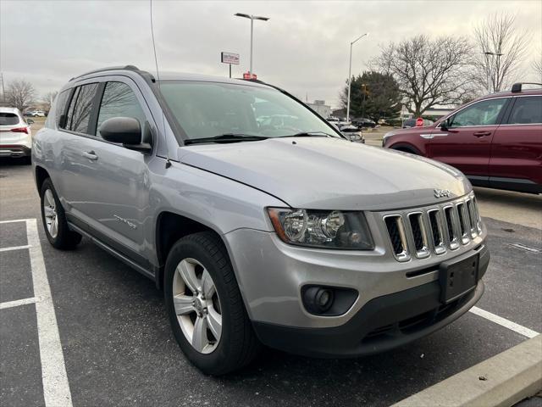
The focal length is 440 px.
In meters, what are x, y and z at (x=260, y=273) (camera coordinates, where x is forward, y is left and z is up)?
(1.99, 0.05, -0.32)

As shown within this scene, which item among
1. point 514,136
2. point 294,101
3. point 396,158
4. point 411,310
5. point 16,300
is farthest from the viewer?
point 514,136

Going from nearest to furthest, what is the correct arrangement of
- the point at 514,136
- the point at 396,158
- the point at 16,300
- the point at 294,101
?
the point at 396,158 < the point at 16,300 < the point at 294,101 < the point at 514,136

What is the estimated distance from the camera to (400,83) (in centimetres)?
4156

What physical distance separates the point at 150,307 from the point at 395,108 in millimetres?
61656

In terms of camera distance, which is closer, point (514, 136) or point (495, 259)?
point (495, 259)

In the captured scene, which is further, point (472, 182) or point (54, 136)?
point (472, 182)

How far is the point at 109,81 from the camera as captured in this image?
142 inches

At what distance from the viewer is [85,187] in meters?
3.64

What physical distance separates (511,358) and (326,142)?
70.1 inches

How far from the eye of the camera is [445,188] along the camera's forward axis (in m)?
2.42

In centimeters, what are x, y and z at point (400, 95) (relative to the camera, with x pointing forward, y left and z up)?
(4397, -1313, 1091)

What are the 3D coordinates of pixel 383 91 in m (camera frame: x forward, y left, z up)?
(46.50, -11.99, 11.90)

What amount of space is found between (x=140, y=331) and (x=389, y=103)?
57183 millimetres

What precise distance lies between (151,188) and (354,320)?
4.87 ft

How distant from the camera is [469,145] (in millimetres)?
7406

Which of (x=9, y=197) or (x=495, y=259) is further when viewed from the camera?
(x=9, y=197)

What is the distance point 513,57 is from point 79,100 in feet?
89.2

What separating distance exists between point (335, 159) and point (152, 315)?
1.80m

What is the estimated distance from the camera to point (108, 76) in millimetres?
3643

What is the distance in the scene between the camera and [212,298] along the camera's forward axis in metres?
2.36

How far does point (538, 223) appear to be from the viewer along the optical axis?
20.3ft

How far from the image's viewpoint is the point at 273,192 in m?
2.04
